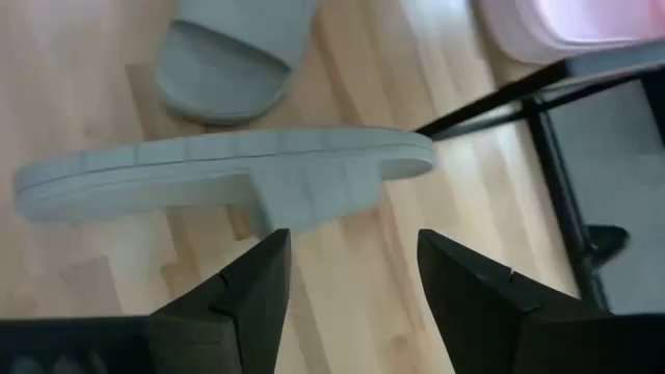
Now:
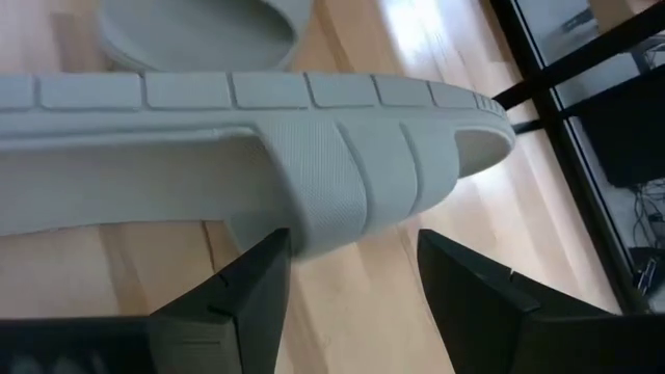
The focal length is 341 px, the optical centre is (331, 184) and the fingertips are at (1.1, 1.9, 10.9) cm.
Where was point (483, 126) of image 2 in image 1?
[403, 155]
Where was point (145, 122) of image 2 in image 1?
[187, 168]
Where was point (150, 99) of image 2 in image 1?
[190, 155]
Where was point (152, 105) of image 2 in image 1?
[191, 158]
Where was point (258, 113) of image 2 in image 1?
[249, 159]
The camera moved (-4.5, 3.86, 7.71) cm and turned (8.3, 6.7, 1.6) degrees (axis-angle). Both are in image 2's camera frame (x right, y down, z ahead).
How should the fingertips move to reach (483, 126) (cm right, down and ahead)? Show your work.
In image 1: (403, 155)
Lens distortion: small
Corrected for the turn = (403, 155) rotated by (-8.3, -6.7, -1.6) degrees = (362, 203)
Parallax in x = 362 - 483 = -121 px
Pixels from centre = 362 - 331 = 31 px
Depth = (focal length * move right - pixels from centre * move ahead) / parallax = (341 * (-4.5) - 31 * 7.71) / (-121) = (-1534.5 - 239.01) / (-121) = -1773.51 / (-121) = 14.7 cm
Right of the camera = (x - centre x) * depth / focal length = (483 - 331) * 14.7 / 341 = 6.6 cm
Down from the camera = (y - centre y) * depth / focal length = (126 - 184) * 14.7 / 341 = -2.5 cm
Offset = (right, down, depth) - fingertips = (6.6, -2.5, 14.7) - (1.1, 1.9, 10.9) = (5.5, -4.4, 3.8) cm
Would closing now pinch that exact spot? no
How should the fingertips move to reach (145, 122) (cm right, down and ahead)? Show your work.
In image 1: (187, 168)
Lens distortion: small
Corrected for the turn = (187, 168) rotated by (-8.3, -6.7, -1.6) degrees = (137, 223)
Parallax in y = 223 - 122 = 101 px
Pixels from centre = 223 - 184 = 39 px
Depth = (focal length * move down - pixels from centre * move ahead) / parallax = (341 * 3.86 - 39 * 7.71) / 101 = (1316.26 - 300.69) / 101 = 1015.57 / 101 = 10.1 cm
Right of the camera = (x - centre x) * depth / focal length = (145 - 331) * 10.1 / 341 = -5.5 cm
Down from the camera = (y - centre y) * depth / focal length = (122 - 184) * 10.1 / 341 = -1.8 cm
Offset = (right, down, depth) - fingertips = (-5.5, -1.8, 10.1) - (1.1, 1.9, 10.9) = (-6.6, -3.7, -0.8) cm
Would closing now pinch that exact spot? no
